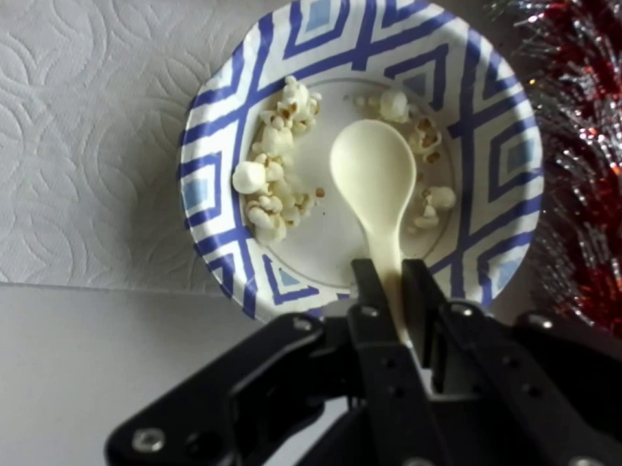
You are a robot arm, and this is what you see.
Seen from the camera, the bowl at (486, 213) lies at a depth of 209 millimetres.
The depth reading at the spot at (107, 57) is 218 millimetres.
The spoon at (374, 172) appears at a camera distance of 182 millimetres.
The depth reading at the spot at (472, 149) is 217 millimetres.
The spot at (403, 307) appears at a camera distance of 167 millimetres.
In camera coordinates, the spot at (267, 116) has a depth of 212 millimetres.
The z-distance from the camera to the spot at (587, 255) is 202 millimetres.
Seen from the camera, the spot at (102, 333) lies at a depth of 215 millimetres.
